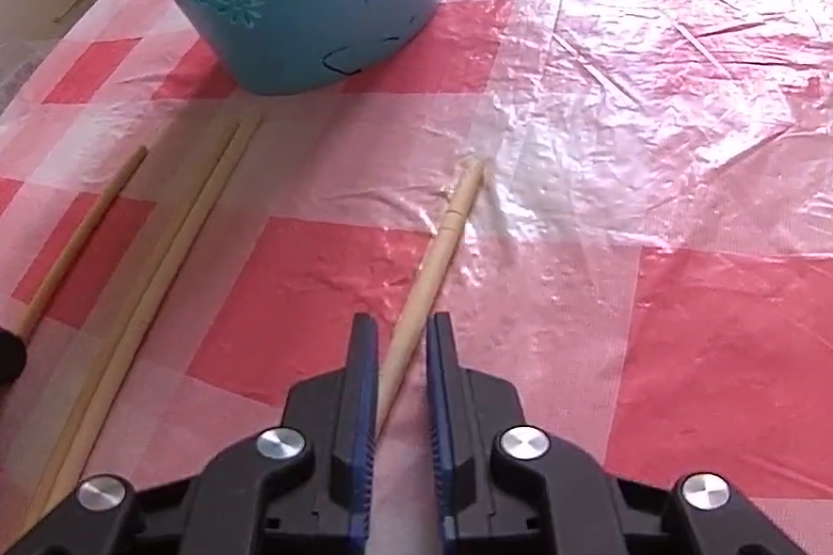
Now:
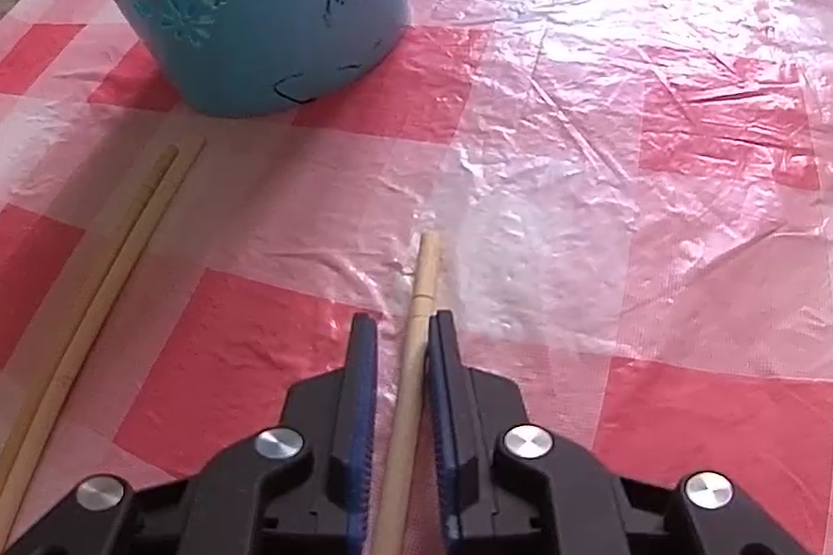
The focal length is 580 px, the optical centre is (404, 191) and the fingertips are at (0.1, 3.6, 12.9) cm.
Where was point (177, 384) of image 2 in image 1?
[245, 316]
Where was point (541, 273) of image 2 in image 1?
[572, 184]
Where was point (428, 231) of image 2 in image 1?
[469, 163]
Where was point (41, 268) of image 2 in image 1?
[115, 239]
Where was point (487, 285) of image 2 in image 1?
[523, 199]
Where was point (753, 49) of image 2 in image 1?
out of view
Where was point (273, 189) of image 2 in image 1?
[327, 147]
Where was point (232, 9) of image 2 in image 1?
out of view
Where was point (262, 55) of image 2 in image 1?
[309, 32]
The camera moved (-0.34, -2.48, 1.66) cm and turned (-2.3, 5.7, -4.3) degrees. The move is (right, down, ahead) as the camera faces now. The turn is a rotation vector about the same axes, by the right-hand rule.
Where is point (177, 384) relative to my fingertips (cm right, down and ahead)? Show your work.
Match in image 1: (245, 316)
Lens distortion: too large to triangulate
Depth ≈ 13.4 cm
Right of the camera ≈ -5.8 cm
Down from the camera ≈ 4.9 cm
From the fingertips = (right, down, depth) - fingertips = (-5.8, 4.9, 13.4) - (0.1, 3.6, 12.9) = (-5.9, 1.3, 0.5) cm
Would closing now pinch that exact spot? no
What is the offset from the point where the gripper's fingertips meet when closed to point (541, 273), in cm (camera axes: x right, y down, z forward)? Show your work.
Match in image 1: (572, 184)
Lens distortion: small
Corrected for the turn = (572, 184) rotated by (2.3, -5.7, 4.3) degrees = (512, 171)
Shift in y = 171 - 273 = -102 px
Pixels from centre = 171 - 191 = -20 px
Depth = (focal length × move down - pixels from centre × move ahead) / shift = (580 × (-2.48) - (-20) × 1.66) / (-102) = (-1438.4 - (-33.2)) / (-102) = -1405.2 / (-102) = 13.8 cm
Right of the camera = (x - centre x) × depth / focal length = (541 - 404) × 13.8 / 580 = 3.3 cm
Down from the camera = (y - centre y) × depth / focal length = (273 - 191) × 13.8 / 580 = 2.0 cm
From the fingertips = (right, down, depth) - fingertips = (3.3, 2.0, 13.8) - (0.1, 3.6, 12.9) = (3.2, -1.6, 0.9) cm
Would closing now pinch that exact spot? maybe
